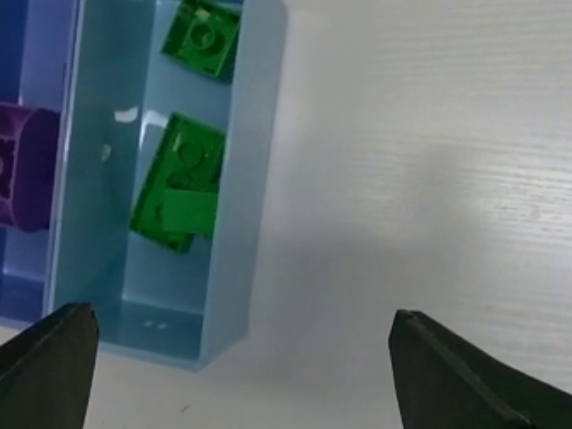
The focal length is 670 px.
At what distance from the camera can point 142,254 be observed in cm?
34.9

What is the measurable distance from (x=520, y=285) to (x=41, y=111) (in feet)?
0.80

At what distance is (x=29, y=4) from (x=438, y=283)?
0.853 ft

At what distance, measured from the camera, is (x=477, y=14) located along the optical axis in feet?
1.03

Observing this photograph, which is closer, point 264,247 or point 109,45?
point 109,45

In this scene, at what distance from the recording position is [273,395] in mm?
340

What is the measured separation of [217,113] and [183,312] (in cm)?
10.4

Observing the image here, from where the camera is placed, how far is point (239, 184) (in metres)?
0.29

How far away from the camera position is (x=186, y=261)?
1.128 ft

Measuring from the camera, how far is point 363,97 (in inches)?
12.82

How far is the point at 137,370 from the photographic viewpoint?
1.165 feet

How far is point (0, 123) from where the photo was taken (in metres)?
0.32

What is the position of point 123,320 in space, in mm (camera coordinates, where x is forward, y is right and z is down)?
(318, -78, 51)

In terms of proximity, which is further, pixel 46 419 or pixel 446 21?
pixel 446 21

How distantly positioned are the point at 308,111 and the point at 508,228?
109mm

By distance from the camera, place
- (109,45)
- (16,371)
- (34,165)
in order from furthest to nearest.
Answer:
(34,165)
(109,45)
(16,371)

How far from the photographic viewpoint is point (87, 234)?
306 mm

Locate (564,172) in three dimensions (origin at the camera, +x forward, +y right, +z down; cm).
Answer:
(30.8, 12.5, -1.9)

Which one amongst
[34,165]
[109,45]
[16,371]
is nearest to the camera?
[16,371]

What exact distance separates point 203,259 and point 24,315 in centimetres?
9.1

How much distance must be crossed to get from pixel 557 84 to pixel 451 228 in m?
0.08

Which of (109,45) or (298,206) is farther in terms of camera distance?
(298,206)

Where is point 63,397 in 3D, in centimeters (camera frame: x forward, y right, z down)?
(12.3, -4.2, 3.4)
